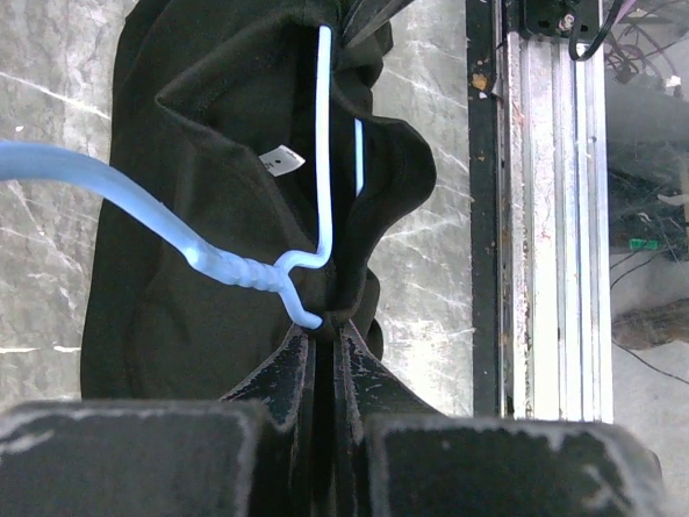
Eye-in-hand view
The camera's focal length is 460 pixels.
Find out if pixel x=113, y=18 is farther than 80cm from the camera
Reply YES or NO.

NO

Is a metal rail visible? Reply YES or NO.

YES

